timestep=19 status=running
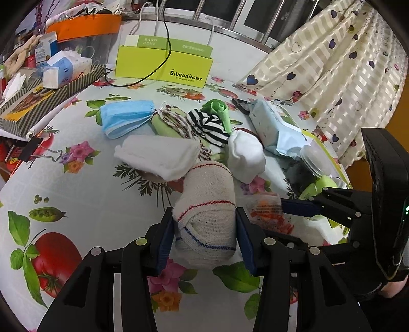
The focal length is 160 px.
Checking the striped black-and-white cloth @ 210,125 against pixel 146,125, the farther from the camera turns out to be pixel 146,125.
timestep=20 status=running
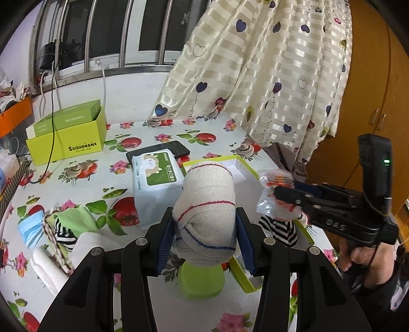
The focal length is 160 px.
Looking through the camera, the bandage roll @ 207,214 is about 9 cm away.
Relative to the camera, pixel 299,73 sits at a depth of 52 cm.
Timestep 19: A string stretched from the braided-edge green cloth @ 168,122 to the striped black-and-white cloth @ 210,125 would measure 5 cm.
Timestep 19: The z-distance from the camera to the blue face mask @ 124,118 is 19 cm.
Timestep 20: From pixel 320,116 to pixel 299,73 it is 27 cm.
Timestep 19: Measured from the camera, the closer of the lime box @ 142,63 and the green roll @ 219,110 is the green roll.
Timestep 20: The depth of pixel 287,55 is 49 cm.
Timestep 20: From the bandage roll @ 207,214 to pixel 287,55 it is 78 cm.
